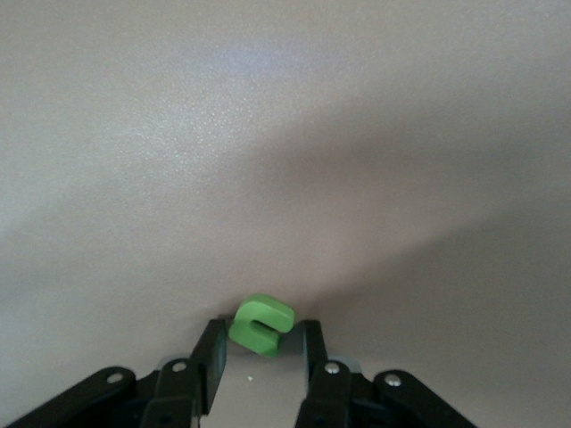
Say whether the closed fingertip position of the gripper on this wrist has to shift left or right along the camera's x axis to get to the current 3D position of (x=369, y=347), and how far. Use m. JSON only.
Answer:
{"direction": "right", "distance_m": 0.048}

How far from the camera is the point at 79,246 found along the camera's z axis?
0.16 metres

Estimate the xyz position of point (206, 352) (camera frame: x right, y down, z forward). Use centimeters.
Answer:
(-3.1, 5.3, 13.2)

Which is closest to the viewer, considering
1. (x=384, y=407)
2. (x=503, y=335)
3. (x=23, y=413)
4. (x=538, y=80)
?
(x=384, y=407)

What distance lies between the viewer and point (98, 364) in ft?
0.56

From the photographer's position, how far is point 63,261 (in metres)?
0.16

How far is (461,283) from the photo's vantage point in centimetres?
14.6

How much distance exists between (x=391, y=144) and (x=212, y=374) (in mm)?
116

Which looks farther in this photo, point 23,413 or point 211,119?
point 23,413

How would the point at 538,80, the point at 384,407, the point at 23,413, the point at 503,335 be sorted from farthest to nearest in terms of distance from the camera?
1. the point at 23,413
2. the point at 503,335
3. the point at 538,80
4. the point at 384,407

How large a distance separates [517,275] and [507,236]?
1.8 cm

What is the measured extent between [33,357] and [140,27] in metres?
0.17

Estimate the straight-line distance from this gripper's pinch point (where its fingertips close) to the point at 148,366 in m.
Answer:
0.06

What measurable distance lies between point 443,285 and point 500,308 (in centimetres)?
2.6

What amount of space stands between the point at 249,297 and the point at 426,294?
3.03 inches

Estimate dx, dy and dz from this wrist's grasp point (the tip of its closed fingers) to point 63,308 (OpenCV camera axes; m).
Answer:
(-0.098, -0.014, 0.003)

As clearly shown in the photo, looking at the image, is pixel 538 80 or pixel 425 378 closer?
pixel 538 80

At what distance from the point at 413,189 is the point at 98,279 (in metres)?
0.15

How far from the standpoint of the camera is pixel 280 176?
0.14 m

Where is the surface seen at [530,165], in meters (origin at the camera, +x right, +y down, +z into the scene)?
(0.095, -0.019, 0.133)

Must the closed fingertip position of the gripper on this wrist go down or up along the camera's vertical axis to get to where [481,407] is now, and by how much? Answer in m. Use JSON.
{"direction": "down", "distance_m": 0.028}

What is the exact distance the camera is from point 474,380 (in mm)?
155

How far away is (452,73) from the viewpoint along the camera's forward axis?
0.13m

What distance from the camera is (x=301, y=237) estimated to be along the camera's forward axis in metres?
0.15

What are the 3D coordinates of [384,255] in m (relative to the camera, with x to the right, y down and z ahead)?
(0.041, 0.017, 0.146)

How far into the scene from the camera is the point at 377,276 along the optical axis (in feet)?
0.49

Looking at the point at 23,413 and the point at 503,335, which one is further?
the point at 23,413
